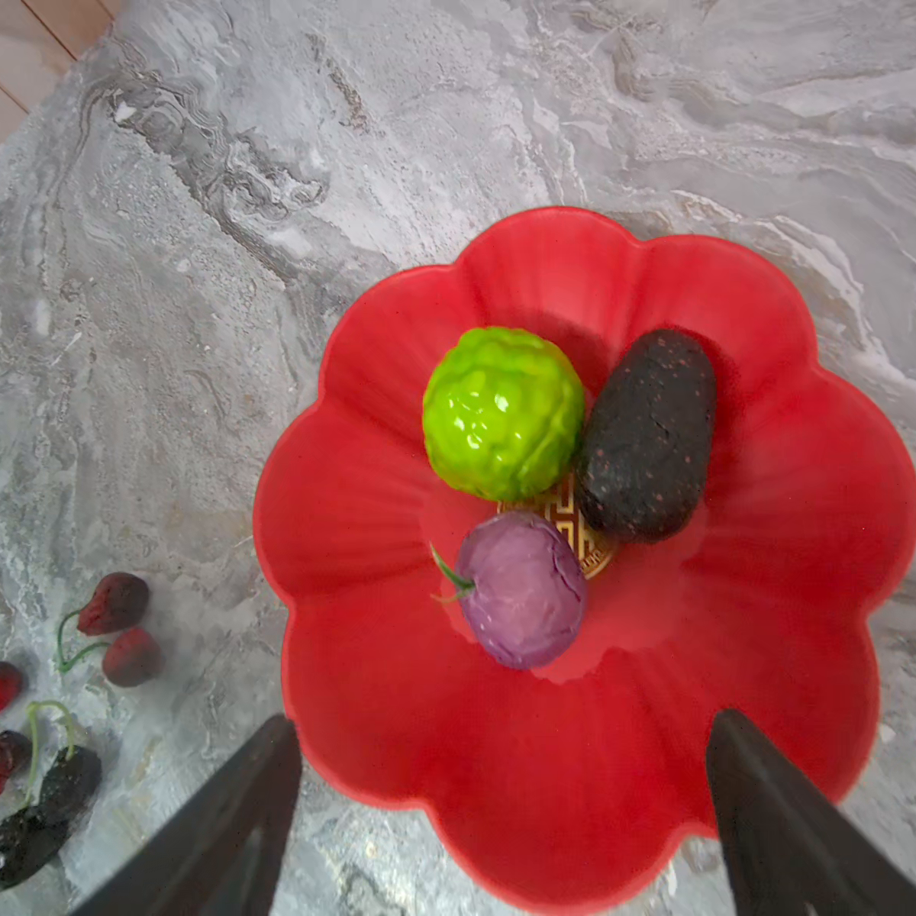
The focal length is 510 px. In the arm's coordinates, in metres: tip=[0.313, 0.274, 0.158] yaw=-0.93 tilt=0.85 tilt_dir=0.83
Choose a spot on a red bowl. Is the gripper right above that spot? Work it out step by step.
Red bowl: pixel (551, 771)
Spot straight below the gripper: (560, 689)
Offset right in the picture ≈ -0.003 m
Offset up in the picture ≈ -0.026 m
Picture right, in the arm's axes = (cos(yaw), sin(yaw)) = (cos(-0.93), sin(-0.93)) = (0.598, -0.802)
Picture up, in the arm's axes = (-sin(yaw), cos(yaw)) = (0.802, 0.598)
Move = offset right × picture right + offset up × picture up = -0.003 × (0.598, -0.802) + (-0.026) × (0.802, 0.598) = (-0.023, -0.013) m
New position = tip + move = (0.313, 0.274) + (-0.023, -0.013) = (0.290, 0.261) m
Length of the move = √((-0.023)² + (-0.013)²) = 0.026 m
Lined up (within 0.02 m)? 0.026 ≥ 0.02, so no
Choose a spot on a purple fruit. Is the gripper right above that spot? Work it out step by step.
Purple fruit: pixel (520, 580)
Spot straight below the gripper: (560, 689)
Offset right in the picture ≈ -0.009 m
Offset up in the picture ≈ 0.038 m
Picture right, in the arm's axes = (cos(yaw), sin(yaw)) = (cos(-0.93), sin(-0.93)) = (0.598, -0.802)
Picture up, in the arm's axes = (-sin(yaw), cos(yaw)) = (0.802, 0.598)
Move = offset right × picture right + offset up × picture up = -0.009 × (0.598, -0.802) + 0.038 × (0.802, 0.598) = (0.025, 0.030) m
New position = tip + move = (0.313, 0.274) + (0.025, 0.030) = (0.338, 0.304) m
Length of the move = √(0.025² + 0.030²) = 0.039 m
Lined up (within 0.02 m)? 0.039 ≥ 0.02, so no
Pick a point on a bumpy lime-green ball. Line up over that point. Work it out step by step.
Bumpy lime-green ball: pixel (505, 392)
Spot straight below the gripper: (560, 689)
Offset right in the picture ≈ -0.011 m
Offset up in the picture ≈ 0.101 m
Picture right, in the arm's axes = (cos(yaw), sin(yaw)) = (cos(-0.93), sin(-0.93)) = (0.598, -0.802)
Picture up, in the arm's axes = (-sin(yaw), cos(yaw)) = (0.802, 0.598)
Move = offset right × picture right + offset up × picture up = -0.011 × (0.598, -0.802) + 0.101 × (0.802, 0.598) = (0.074, 0.069) m
New position = tip + move = (0.313, 0.274) + (0.074, 0.069) = (0.387, 0.343) m
Length of the move = √(0.074² + 0.069²) = 0.101 m
Already lined up (within 0.02 m)? 0.101 ≥ 0.02, so no
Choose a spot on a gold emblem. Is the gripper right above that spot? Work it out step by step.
Gold emblem: pixel (597, 558)
Spot straight below the gripper: (560, 689)
Offset right in the picture ≈ 0.019 m
Offset up in the picture ≈ 0.052 m
Picture right, in the arm's axes = (cos(yaw), sin(yaw)) = (cos(-0.93), sin(-0.93)) = (0.598, -0.802)
Picture up, in the arm's axes = (-sin(yaw), cos(yaw)) = (0.802, 0.598)
Move = offset right × picture right + offset up × picture up = 0.019 × (0.598, -0.802) + 0.052 × (0.802, 0.598) = (0.053, 0.016) m
New position = tip + move = (0.313, 0.274) + (0.053, 0.016) = (0.366, 0.290) m
Length of the move = √(0.053² + 0.016²) = 0.055 m
Lined up (within 0.02 m)? 0.055 ≥ 0.02, so no
